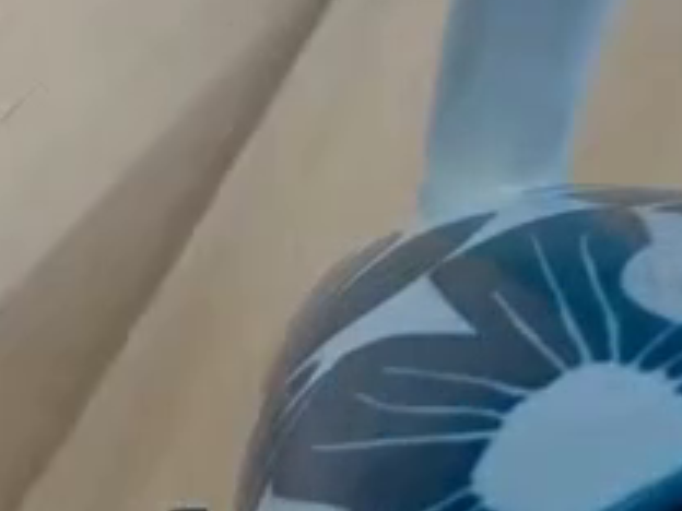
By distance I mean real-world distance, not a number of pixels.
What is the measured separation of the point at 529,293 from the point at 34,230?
178 mm

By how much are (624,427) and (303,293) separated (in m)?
0.154

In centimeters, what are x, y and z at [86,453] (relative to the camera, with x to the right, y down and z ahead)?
(-5.3, 4.1, 21.5)

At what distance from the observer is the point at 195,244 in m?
0.226

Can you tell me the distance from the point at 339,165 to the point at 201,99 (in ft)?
0.178

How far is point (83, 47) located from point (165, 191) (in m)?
0.041

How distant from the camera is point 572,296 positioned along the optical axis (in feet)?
0.330

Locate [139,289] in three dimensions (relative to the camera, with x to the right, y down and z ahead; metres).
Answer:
(-0.050, 0.008, 0.260)

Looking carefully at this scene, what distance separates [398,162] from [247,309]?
47 millimetres

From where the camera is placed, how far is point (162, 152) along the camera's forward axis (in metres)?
0.268

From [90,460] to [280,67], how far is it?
0.360 ft

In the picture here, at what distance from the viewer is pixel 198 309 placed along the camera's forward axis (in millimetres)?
224

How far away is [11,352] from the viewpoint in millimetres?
250

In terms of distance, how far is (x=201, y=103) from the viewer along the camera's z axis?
0.272 meters

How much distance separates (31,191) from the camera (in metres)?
0.257

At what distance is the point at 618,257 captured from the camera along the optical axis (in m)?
0.106

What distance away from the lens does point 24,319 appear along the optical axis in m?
0.252

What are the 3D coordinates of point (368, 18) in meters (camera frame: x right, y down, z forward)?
(0.005, -0.051, 0.241)
